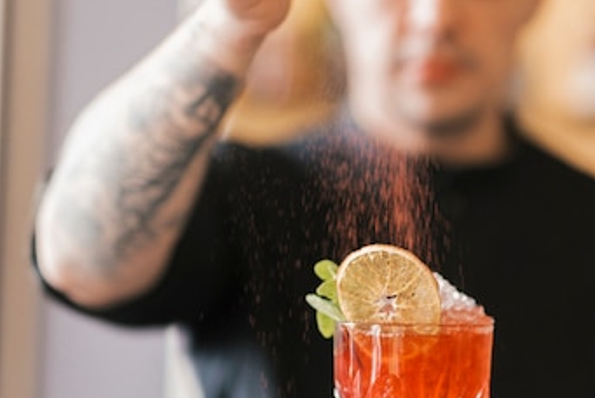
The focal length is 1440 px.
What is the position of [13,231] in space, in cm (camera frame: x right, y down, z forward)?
(-67, 8, 343)

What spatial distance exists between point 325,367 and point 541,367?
1.38 feet

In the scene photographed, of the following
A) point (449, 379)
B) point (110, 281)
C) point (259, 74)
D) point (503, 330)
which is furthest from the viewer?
point (259, 74)

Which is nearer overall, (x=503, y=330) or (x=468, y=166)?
(x=503, y=330)

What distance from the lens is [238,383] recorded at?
52.7 inches

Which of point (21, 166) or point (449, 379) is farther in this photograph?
point (21, 166)

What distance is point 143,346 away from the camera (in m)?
3.43

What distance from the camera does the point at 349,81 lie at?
169cm

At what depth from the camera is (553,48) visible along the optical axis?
3.54 metres

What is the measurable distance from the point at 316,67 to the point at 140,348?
78cm

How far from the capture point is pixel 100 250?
1485mm

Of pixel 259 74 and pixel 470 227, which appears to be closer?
pixel 470 227

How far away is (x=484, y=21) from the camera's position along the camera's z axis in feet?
4.55

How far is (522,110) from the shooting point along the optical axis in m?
3.46

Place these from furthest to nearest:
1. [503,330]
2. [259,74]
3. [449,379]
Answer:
1. [259,74]
2. [503,330]
3. [449,379]

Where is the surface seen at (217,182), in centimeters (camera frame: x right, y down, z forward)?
(-8, -2, 141)

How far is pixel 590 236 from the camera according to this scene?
172 centimetres

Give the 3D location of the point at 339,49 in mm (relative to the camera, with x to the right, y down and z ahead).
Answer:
(60, -214, 2067)

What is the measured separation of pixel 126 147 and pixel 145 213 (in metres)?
0.08

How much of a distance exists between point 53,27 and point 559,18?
123 centimetres

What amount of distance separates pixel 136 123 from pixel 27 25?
2120mm

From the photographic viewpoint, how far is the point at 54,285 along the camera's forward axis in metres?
1.54

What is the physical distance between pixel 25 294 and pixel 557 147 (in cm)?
132
